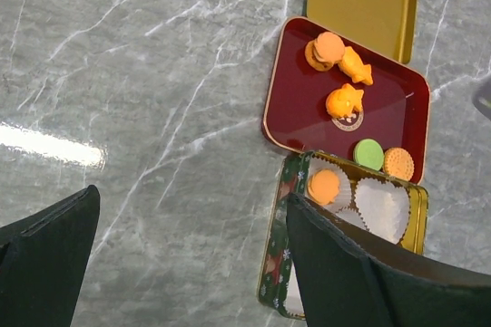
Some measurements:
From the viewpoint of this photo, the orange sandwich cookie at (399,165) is 45.6 cm away.
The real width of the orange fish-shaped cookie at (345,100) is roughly 3.5 cm.
